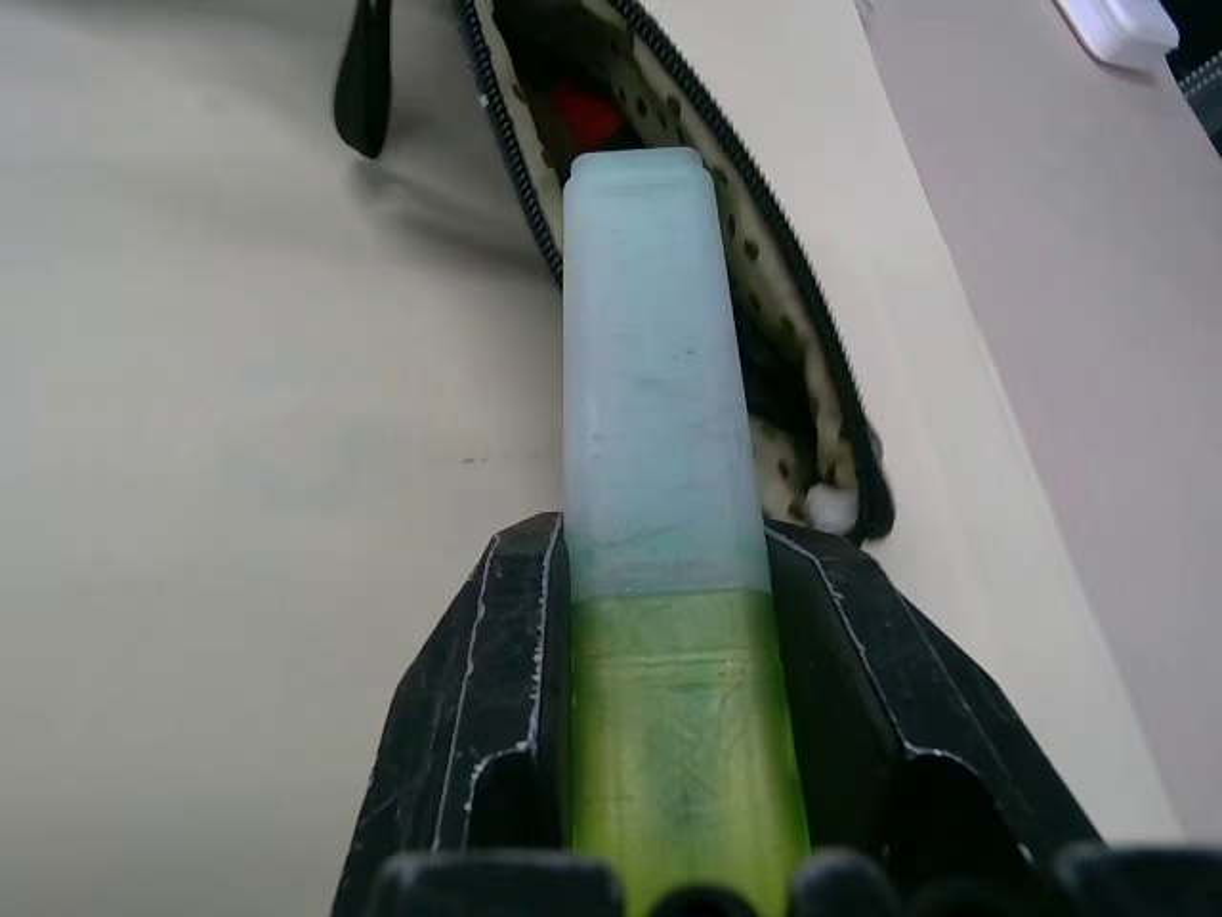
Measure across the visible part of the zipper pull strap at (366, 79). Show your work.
Actual span ≈ 1.4 cm
Edge pixels: (337, 79), (390, 79)
Span in pixels = 390 - 337 = 53 px
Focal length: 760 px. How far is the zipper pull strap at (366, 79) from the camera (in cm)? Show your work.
Distance from the camera = focal length · actual span / span in pixels = 760 · 1.4 / 53 = 20.1 cm
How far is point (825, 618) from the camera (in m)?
0.070
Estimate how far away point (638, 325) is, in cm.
10.4
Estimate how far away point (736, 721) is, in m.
0.078
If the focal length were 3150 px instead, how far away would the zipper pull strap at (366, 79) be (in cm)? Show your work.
Distance from the camera = focal length · actual span / span in pixels = 3150 · 1.4 / 53 = 83.2 cm
